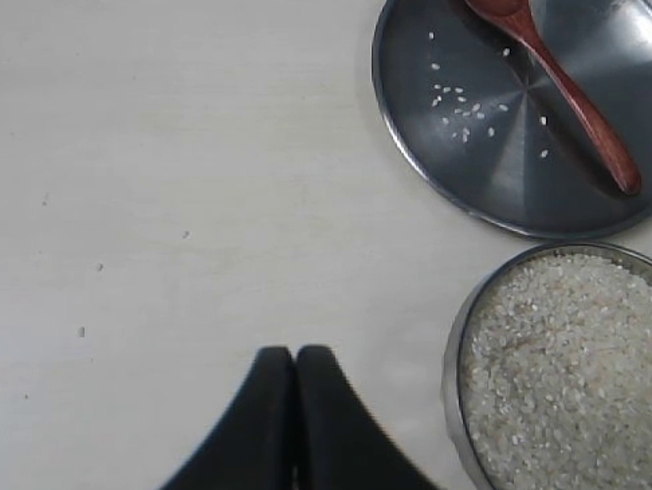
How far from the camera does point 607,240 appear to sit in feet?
1.312

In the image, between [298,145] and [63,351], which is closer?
[63,351]

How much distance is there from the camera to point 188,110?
36.8cm

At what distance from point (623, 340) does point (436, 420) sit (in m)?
0.097

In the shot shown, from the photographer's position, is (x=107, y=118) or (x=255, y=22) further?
(x=255, y=22)

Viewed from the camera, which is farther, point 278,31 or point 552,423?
point 278,31

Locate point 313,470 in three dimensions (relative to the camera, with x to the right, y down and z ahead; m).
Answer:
(-0.002, 0.027, 0.081)

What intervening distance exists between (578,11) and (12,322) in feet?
1.282

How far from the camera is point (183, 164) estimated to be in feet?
1.175

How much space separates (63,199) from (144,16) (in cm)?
12.1

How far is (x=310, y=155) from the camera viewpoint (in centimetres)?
37.7

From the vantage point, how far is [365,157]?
385 mm

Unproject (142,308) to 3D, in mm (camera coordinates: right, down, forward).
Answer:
(-92, 32, 330)

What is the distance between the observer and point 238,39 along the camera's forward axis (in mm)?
389

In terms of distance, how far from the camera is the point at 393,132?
377 millimetres

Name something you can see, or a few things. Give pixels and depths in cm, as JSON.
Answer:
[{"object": "bowl", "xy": [450, 387], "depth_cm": 29.7}]

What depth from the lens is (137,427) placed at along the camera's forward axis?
0.313 meters

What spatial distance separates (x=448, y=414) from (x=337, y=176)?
14.4cm
